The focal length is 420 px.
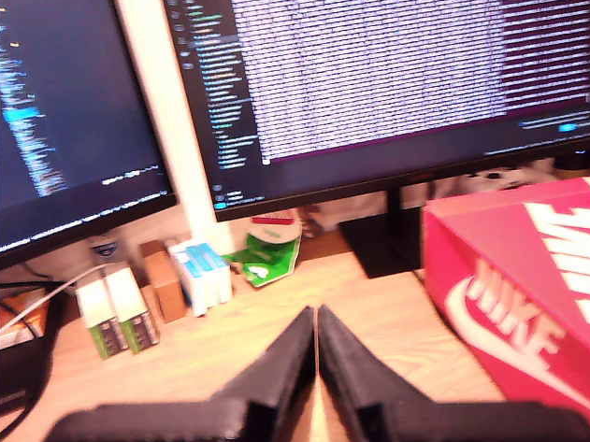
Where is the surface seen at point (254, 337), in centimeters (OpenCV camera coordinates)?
(-4.7, 13.8, 49.5)

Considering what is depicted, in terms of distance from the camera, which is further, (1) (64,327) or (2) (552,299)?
(1) (64,327)

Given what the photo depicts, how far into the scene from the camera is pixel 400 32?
19.84 inches

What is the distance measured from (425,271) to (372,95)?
0.736ft

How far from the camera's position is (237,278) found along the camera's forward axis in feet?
2.050

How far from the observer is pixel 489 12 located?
20.01 inches

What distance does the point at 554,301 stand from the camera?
30.2cm

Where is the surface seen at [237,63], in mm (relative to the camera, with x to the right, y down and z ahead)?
(-66, -182, 493)

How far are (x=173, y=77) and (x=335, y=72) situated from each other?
210 mm

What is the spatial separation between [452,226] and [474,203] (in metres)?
0.061

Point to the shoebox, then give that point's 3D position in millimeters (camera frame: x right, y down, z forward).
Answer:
[519, 278], at (179, 46, 333)

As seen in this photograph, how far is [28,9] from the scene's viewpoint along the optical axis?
0.431 metres

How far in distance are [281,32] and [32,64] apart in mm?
263

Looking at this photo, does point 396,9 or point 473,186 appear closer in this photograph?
point 396,9

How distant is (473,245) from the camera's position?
15.34 inches

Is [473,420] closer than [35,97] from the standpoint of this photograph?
Yes

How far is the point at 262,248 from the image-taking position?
25.51 inches

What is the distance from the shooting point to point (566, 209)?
43.1cm
